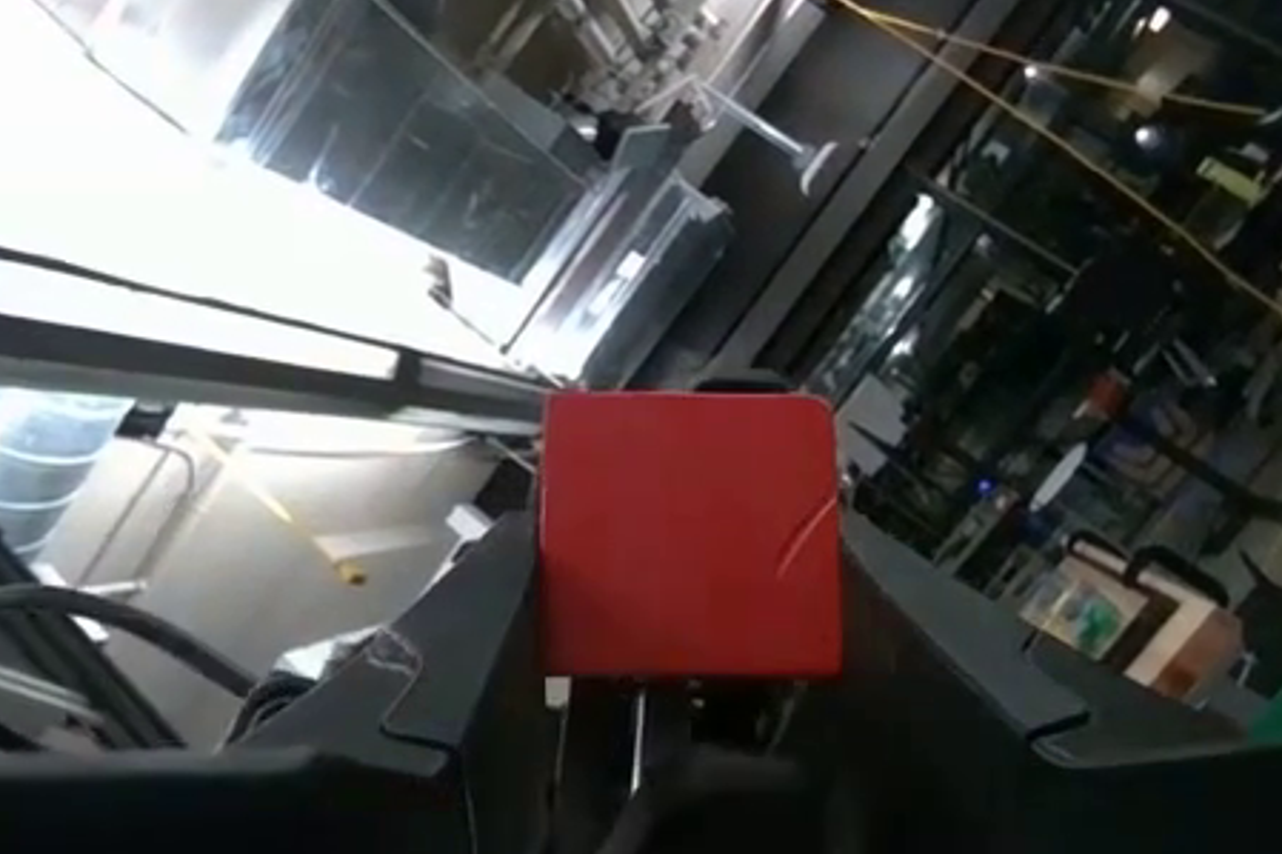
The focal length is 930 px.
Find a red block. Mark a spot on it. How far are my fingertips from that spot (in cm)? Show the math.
Where the fingertips would meet: at (699, 565), depth: about 10.9 cm
Red block: at (686, 484), depth: about 9.6 cm
Ahead = object depth - fingertip depth = 9.6 - 10.9 = -1.3 cm
Right of the fingertips: about -0.3 cm
Down from the fingertips: about -1.1 cm
Distance = sqrt(ahead^2 + right^2 + down^2) = sqrt((-1.3)^2 + (-0.3)^2 + (-1.1)^2) = 1.7 cm
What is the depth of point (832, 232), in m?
4.600
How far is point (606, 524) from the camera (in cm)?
9.4
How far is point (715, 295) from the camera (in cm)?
476.1
